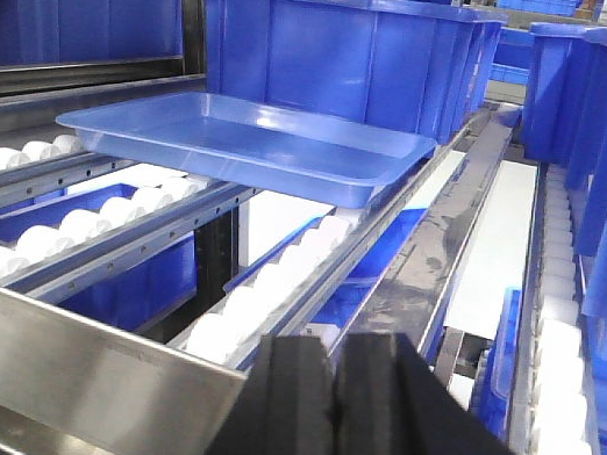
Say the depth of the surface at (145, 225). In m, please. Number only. 0.453
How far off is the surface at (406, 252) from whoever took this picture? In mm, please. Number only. 370
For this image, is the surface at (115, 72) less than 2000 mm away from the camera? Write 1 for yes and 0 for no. 1
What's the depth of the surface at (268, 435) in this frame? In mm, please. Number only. 80
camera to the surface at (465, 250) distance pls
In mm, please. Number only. 395
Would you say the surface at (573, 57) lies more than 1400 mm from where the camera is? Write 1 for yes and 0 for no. 0
